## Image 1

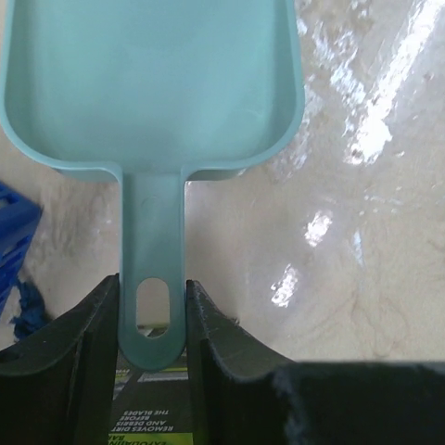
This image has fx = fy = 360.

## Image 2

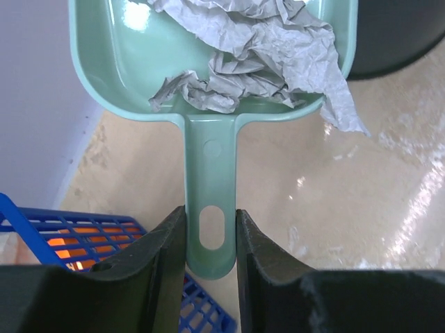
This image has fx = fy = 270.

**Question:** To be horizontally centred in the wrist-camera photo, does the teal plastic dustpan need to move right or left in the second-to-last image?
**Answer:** right

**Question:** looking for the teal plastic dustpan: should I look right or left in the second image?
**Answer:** left

